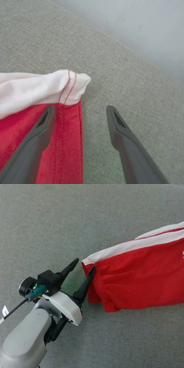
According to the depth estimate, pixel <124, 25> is 11.3 in from the camera.
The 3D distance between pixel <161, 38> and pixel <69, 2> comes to 8.1 in.
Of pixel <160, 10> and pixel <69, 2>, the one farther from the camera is pixel <69, 2>.
